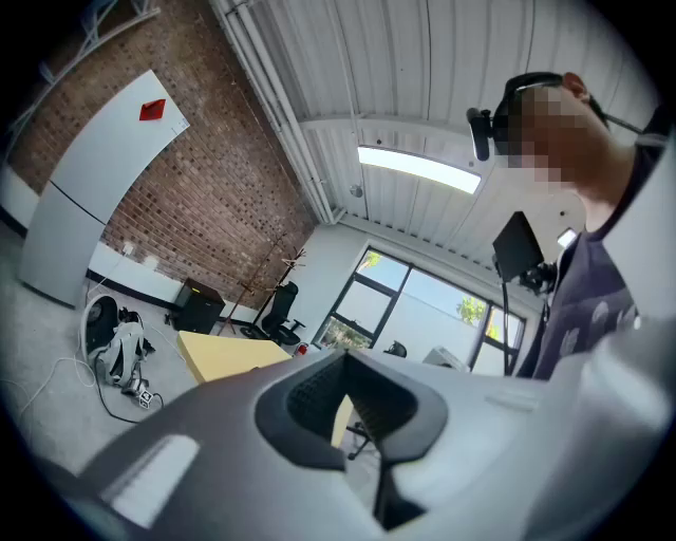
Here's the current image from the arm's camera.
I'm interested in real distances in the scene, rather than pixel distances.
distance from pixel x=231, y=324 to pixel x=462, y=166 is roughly 3.44 m
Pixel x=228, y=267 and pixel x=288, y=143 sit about 1.81 m from each other.
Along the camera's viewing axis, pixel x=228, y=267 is 1.90 m out.
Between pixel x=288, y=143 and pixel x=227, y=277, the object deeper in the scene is pixel x=227, y=277.
